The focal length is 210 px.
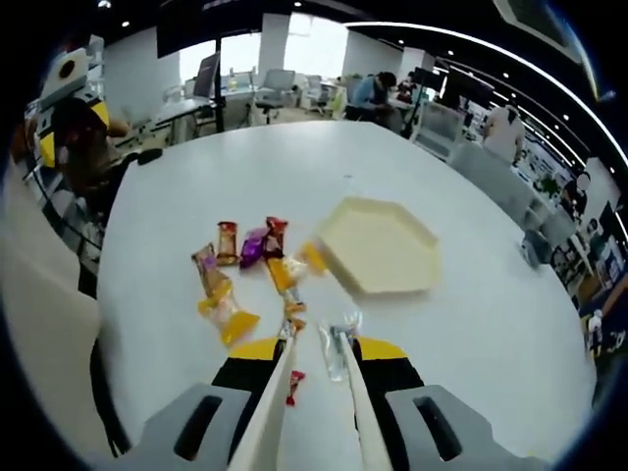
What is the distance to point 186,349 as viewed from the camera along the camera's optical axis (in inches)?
7.44

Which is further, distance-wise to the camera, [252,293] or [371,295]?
[371,295]

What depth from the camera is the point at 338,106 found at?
11.127 feet

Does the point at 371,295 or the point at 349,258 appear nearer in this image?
the point at 371,295

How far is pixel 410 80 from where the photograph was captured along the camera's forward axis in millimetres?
2758

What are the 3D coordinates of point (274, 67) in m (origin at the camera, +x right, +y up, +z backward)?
(-0.977, 3.961, -3.366)

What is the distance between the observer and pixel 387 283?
281 mm

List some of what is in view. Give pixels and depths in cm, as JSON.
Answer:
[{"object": "white table", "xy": [471, 324], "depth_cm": 25.7}]

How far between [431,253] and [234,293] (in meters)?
0.33

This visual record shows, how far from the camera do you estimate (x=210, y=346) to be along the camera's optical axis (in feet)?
0.66

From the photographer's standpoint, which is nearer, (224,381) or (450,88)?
(224,381)

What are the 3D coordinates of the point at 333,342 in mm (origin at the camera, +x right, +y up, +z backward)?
(19, -120, -228)

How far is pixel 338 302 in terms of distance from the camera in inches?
10.51

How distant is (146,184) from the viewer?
0.39 metres

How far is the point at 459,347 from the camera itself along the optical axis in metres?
0.23

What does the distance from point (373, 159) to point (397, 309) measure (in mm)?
497

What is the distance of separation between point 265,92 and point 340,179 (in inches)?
77.65

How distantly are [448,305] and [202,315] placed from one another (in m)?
0.36
